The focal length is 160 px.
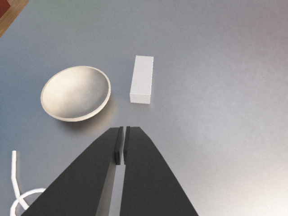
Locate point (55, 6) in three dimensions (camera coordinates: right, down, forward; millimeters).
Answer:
(-243, -281, 451)

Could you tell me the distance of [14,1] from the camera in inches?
64.48

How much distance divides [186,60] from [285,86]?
0.194m

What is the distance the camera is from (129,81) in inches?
12.34

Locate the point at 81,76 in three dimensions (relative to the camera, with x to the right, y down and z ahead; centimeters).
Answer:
(-11.6, -5.8, 30.1)

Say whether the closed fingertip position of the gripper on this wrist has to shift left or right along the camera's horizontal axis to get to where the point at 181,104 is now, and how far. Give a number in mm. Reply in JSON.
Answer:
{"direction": "right", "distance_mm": 79}

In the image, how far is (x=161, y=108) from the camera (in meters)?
0.283

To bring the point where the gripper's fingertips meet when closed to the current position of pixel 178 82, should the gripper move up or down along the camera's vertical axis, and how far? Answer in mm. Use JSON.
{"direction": "up", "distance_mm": 65}

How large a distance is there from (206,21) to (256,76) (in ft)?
0.649

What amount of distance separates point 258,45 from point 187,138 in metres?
0.302

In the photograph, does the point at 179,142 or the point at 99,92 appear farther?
the point at 99,92

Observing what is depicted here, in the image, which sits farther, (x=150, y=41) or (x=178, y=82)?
(x=150, y=41)

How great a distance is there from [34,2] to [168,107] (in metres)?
0.492

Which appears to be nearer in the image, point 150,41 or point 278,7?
point 150,41

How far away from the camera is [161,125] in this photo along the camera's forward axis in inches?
10.48

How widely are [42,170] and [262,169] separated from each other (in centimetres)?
31.0

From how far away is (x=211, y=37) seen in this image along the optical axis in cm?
39.1

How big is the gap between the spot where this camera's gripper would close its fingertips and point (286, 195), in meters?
0.251

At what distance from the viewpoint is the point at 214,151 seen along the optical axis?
0.244 m

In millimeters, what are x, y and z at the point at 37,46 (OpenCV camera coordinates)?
(-236, -135, 362)

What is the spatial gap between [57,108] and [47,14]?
31.6 cm

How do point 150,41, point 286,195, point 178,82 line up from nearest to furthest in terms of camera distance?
point 286,195, point 178,82, point 150,41

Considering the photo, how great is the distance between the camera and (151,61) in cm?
30.5

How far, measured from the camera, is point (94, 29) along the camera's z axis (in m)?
0.398

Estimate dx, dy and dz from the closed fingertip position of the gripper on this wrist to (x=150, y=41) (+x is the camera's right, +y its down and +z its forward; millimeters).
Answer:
(26, -169, 275)

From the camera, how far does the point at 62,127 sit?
0.261 m

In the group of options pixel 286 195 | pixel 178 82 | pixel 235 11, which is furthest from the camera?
pixel 235 11
